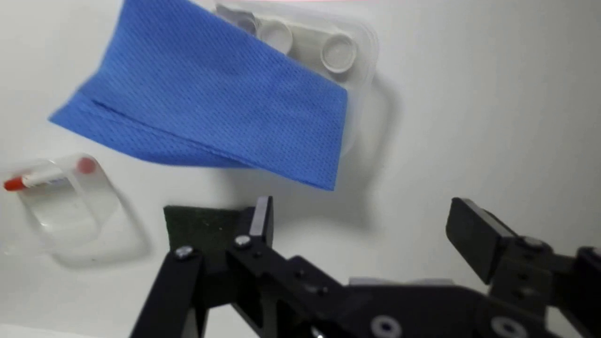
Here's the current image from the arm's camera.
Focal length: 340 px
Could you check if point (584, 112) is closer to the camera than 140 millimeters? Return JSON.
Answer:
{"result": false}
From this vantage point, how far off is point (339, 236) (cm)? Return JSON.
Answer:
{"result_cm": 40}
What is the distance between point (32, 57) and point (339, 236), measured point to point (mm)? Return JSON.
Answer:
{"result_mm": 384}
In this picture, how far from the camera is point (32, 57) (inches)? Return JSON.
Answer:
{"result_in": 14}
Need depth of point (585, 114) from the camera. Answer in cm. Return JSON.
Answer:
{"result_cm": 31}
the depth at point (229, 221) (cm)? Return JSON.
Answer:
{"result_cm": 40}
